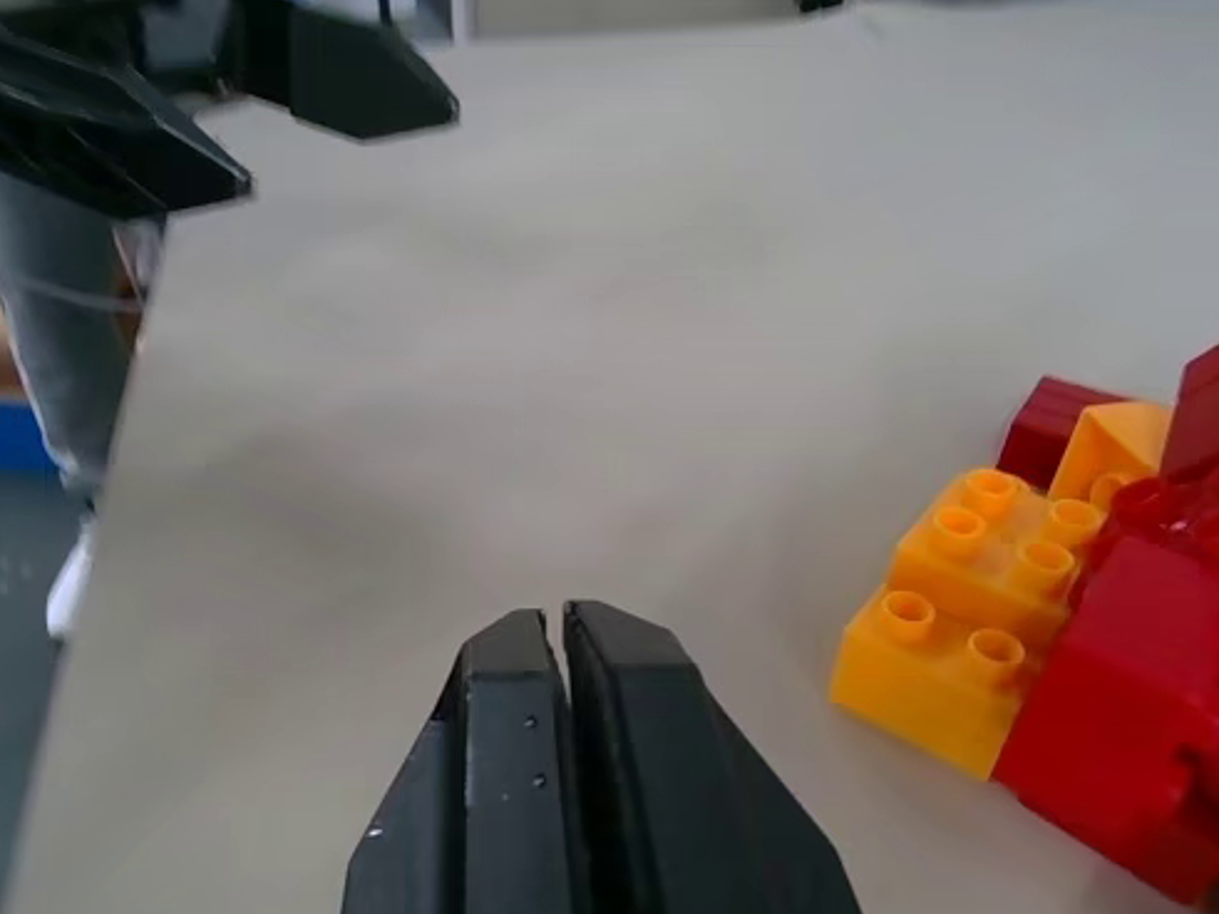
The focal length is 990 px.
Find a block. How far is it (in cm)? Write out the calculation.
Location: (939, 681)
Endpoints: (901, 736), (955, 619)
Apparent span = √((955 − 901)² + (736 − 619)²) = 129 px
Real span ≈ 2.4 cm
Distance = focal length × real span ÷ apparent span = 990 × 2.4 ÷ 129 = 18.4 cm
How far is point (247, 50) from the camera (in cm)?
25.5
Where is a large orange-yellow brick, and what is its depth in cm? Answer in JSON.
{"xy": [996, 552], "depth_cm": 18.3}
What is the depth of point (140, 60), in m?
0.231
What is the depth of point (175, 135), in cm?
18.0
